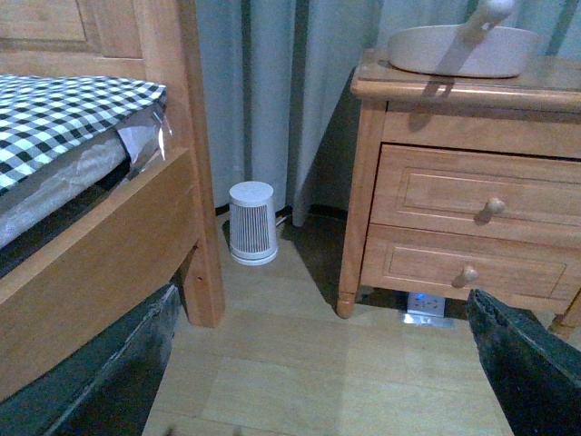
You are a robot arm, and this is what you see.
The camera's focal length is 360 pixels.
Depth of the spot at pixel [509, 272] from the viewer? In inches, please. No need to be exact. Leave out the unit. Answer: 24
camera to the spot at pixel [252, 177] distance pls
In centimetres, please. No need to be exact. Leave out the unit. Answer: 99
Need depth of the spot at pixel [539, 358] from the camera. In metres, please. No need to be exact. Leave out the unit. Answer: 0.07
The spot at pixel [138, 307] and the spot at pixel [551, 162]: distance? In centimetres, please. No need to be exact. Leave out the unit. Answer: 61
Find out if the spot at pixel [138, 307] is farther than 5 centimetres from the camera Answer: yes
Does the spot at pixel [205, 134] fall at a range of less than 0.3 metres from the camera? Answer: no
